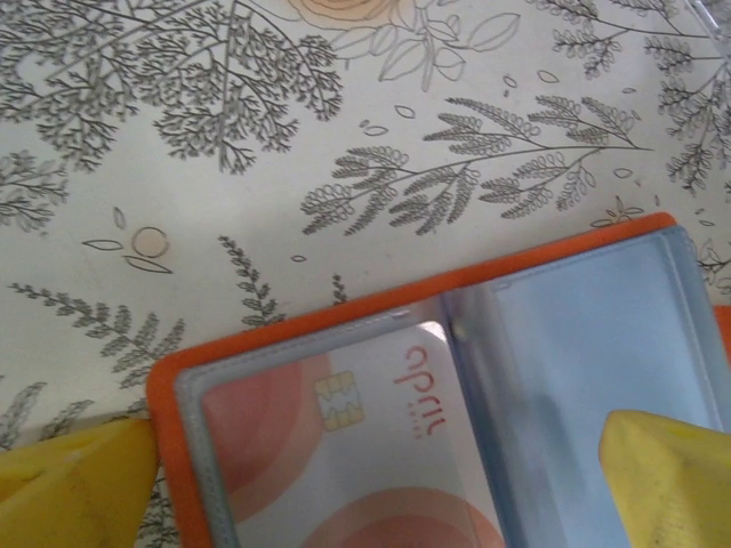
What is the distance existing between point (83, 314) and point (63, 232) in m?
0.019

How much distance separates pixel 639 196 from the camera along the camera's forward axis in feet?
0.444

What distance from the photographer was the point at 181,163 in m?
0.104

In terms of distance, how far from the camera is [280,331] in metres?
0.105

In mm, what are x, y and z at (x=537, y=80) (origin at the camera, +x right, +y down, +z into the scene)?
(50, -58, 131)

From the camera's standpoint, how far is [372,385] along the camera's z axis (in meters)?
0.107

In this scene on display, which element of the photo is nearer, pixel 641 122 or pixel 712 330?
pixel 712 330

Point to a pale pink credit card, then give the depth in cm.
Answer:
(366, 458), 10.5 cm

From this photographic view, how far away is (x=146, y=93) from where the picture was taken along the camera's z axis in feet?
0.341

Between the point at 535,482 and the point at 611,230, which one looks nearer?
the point at 535,482

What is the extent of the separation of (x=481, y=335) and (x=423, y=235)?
0.097 ft

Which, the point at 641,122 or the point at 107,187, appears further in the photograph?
the point at 641,122

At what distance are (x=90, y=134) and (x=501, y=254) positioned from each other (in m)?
0.105

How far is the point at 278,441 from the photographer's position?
103mm

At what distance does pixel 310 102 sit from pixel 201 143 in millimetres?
29

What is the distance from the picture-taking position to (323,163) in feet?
0.369

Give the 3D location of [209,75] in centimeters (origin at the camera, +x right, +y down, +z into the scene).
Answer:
(-3.9, -4.9, 10.8)

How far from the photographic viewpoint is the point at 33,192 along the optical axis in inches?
3.78
